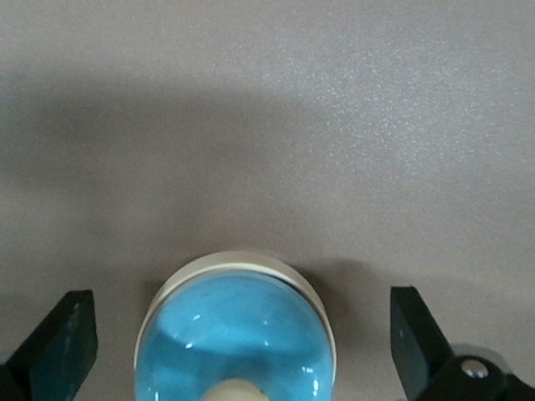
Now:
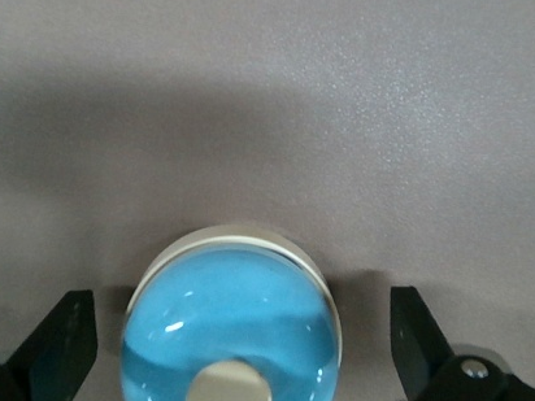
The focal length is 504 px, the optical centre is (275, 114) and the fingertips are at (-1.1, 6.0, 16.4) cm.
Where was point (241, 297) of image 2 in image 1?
[244, 320]
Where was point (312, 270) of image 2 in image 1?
[309, 293]
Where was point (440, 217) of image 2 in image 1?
[433, 216]
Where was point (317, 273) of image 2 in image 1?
[313, 295]
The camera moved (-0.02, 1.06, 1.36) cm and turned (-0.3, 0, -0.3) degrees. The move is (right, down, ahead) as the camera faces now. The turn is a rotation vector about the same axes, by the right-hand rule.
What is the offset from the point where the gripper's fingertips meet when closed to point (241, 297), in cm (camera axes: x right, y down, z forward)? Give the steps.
Same point in image 1: (244, 320)
Lens distortion: small
With the camera's turn undone = (244, 320) rotated by (0.3, 0, 0.3) degrees = (243, 317)
Disparity in y = 317 - 297 = 20 px
Pixels from centre = 317 - 114 = 203 px
Depth = (focal length * move down - pixels from centre * move ahead) / disparity = (504 * 1.06 - 203 * 1.36) / 20 = (534.24 - 276.08) / 20 = 258.16 / 20 = 12.9 cm
Right of the camera = (x - centre x) * depth / focal length = (241 - 275) * 12.9 / 504 = -0.9 cm
Down from the camera = (y - centre y) * depth / focal length = (297 - 114) * 12.9 / 504 = 4.7 cm
From the fingertips = (right, down, depth) - fingertips = (-0.9, 4.7, 12.9) - (-1.1, 6.0, 16.4) = (0.2, -1.3, -3.5) cm
Would closing now pinch that exact spot? maybe
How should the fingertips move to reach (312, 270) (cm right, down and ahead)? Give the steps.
Same point in image 1: (309, 293)
Lens distortion: small
With the camera's turn undone = (309, 293) rotated by (0.3, 0, 0.3) degrees = (308, 290)
Disparity in y = 290 - 270 = 20 px
Pixels from centre = 290 - 114 = 176 px
Depth = (focal length * move down - pixels from centre * move ahead) / disparity = (504 * 1.06 - 176 * 1.36) / 20 = (534.24 - 239.36) / 20 = 294.88 / 20 = 14.7 cm
Right of the camera = (x - centre x) * depth / focal length = (312 - 275) * 14.7 / 504 = 1.1 cm
Down from the camera = (y - centre y) * depth / focal length = (270 - 114) * 14.7 / 504 = 4.5 cm
From the fingertips = (right, down, depth) - fingertips = (1.1, 4.5, 14.7) - (-1.1, 6.0, 16.4) = (2.2, -1.5, -1.7) cm
Would closing now pinch that exact spot? maybe
